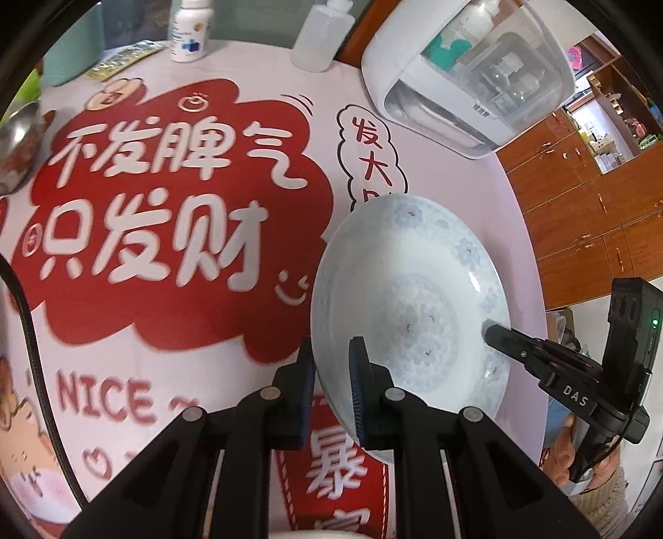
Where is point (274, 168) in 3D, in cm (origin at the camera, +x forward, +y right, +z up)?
(21.1, -5.0, 10.2)

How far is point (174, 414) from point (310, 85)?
0.38 metres

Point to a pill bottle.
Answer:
(189, 29)

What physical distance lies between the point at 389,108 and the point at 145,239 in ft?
1.07

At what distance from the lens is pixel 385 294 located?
157 mm

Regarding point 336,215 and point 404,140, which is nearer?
point 336,215

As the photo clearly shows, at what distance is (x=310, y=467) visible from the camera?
0.523 feet

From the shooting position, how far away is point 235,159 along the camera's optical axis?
198mm

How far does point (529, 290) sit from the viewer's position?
1.188 ft

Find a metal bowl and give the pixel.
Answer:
(16,145)

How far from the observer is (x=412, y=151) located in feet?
0.99

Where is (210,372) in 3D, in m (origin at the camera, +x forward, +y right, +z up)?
(0.152, -0.081, -0.063)

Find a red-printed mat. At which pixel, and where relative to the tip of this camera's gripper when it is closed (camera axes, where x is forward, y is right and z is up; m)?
[165, 207], offset (0.034, -0.129, 0.093)

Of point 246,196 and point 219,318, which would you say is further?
point 246,196

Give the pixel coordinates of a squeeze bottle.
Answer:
(323, 37)

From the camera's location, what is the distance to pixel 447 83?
20.8cm

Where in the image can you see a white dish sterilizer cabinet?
[463,74]

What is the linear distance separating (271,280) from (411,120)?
30.0 cm

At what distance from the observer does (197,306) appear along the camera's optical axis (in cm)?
16.0

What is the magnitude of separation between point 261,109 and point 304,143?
0.07 m

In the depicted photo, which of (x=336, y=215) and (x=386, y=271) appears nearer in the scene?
(x=386, y=271)

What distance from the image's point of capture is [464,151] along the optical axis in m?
0.35
